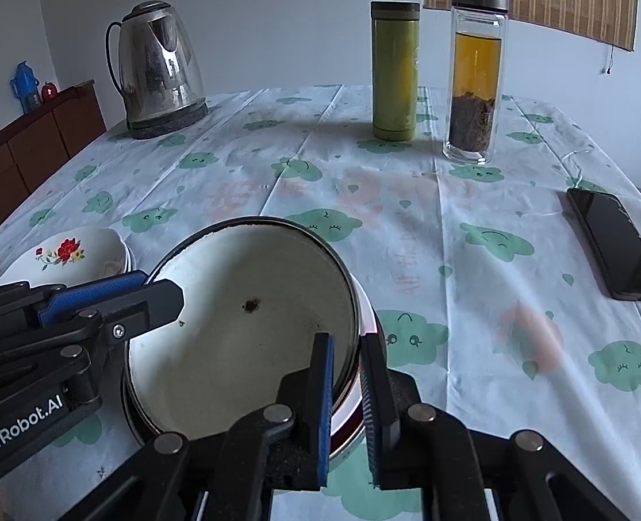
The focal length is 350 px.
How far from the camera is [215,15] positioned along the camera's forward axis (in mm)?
1469

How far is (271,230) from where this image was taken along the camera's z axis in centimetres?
16.2

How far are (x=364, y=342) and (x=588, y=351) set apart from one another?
191 millimetres

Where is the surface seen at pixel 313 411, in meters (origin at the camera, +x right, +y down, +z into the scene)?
(-0.002, 0.036, 0.080)

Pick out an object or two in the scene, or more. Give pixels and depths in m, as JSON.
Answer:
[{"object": "tablecloth", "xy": [450, 259], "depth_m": 0.266}, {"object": "enamel bowl", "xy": [244, 333], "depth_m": 0.167}, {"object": "phone", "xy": [617, 244], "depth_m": 0.249}]

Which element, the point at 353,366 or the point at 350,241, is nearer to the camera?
the point at 353,366

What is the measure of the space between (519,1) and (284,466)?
190.8 cm

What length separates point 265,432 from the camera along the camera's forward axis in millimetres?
73

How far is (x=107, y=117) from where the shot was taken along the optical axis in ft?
6.672

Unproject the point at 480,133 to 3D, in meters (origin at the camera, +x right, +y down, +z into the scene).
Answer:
(0.184, -0.146, 0.359)

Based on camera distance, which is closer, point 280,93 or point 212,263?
point 212,263

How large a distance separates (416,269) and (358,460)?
0.489 feet

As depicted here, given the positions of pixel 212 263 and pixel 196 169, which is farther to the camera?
pixel 196 169

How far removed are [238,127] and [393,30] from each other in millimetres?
283

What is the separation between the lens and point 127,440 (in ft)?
0.575

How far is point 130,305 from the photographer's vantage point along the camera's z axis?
4.76 inches

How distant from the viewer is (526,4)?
1132 mm

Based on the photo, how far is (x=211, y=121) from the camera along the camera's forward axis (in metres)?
0.566
